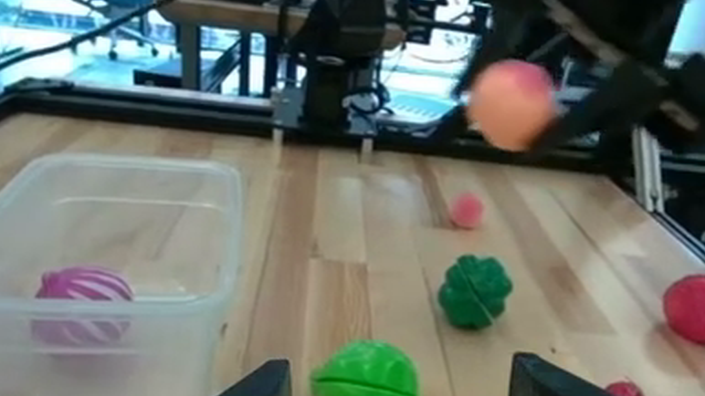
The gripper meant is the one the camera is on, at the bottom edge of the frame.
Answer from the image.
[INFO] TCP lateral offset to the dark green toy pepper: 7 cm right
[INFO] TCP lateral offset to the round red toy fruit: 24 cm right
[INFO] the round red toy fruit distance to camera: 41 cm
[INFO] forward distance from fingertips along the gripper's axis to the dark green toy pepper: 26 cm
